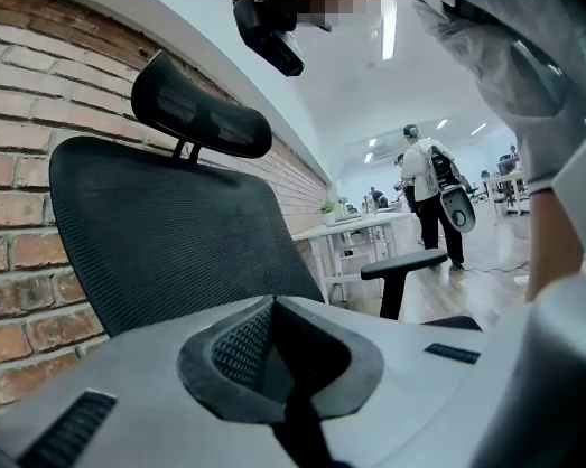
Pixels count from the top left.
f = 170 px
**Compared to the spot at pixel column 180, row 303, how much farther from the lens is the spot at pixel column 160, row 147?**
12.1 cm

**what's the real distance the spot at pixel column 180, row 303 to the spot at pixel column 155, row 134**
43.0 cm

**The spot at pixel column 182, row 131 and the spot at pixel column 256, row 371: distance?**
40.4 cm

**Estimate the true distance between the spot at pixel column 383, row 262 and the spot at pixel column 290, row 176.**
95.7 cm

